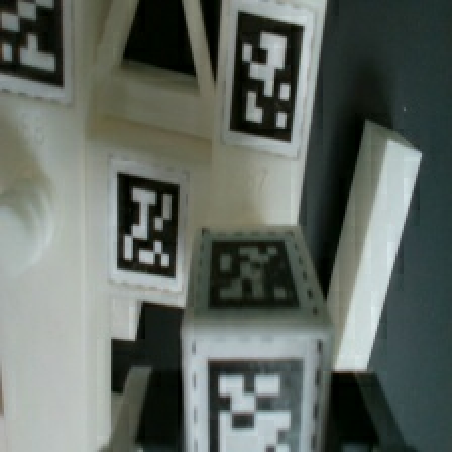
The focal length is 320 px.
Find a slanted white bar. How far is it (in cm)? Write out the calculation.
Pixel: (388, 166)
Opposite edges: (339, 243), (394, 255)
Size in pixels = √((394 − 339)² + (255 − 243)²) = 56 px
Actual size ≈ 3.4 cm
Depth = focal length × actual size ÷ size in pixels = 320 × 3.4 ÷ 56 = 19.4 cm
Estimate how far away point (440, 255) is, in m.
0.227
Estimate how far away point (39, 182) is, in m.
0.105
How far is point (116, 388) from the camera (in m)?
0.242
